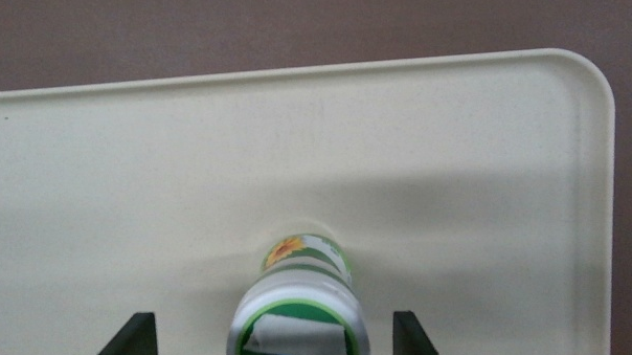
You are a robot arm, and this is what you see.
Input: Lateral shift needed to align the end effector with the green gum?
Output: 0.9 cm to the right
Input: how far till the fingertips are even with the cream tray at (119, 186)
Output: 8.1 cm
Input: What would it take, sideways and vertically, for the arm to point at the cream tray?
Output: 9.5 cm to the left; 3.7 cm up
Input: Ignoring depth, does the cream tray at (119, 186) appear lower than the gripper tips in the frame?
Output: no
